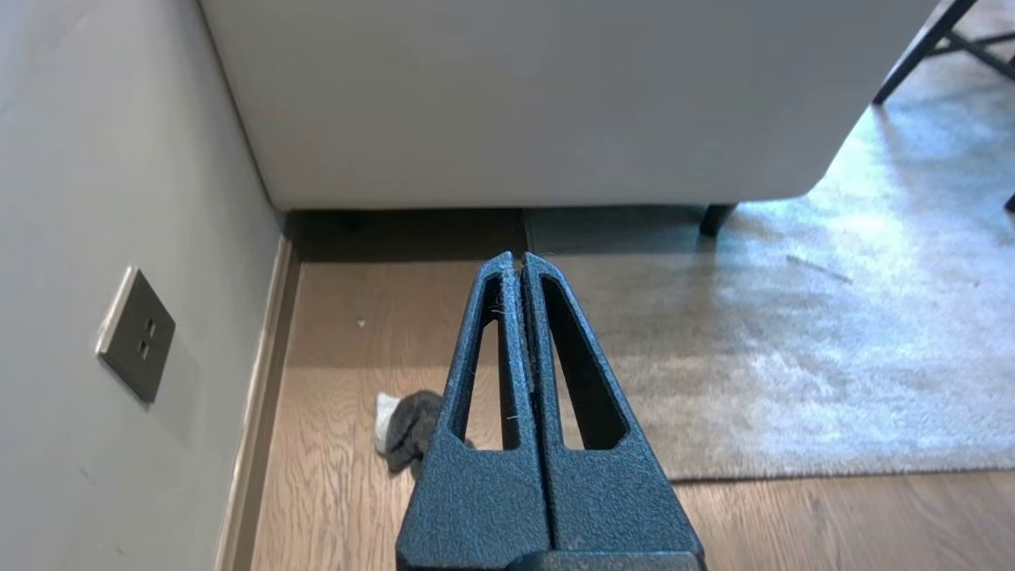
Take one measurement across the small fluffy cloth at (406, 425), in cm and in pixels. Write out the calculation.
Physical size ≈ 10.4 cm
Edges: (401, 471), (410, 394)
Size in the image = √((410 - 401)² + (471 - 394)²) = 78 px
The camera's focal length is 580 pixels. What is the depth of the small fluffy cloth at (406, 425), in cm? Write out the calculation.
Depth = focal length · physical size / size in the image = 580 · 10.4 / 78 = 77.3 cm
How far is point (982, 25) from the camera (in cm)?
153.8
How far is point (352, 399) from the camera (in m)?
0.85
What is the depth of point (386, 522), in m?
0.75
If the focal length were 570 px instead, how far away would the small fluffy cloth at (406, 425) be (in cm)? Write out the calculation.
Depth = focal length · physical size / size in the image = 570 · 10.4 / 78 = 76.0 cm
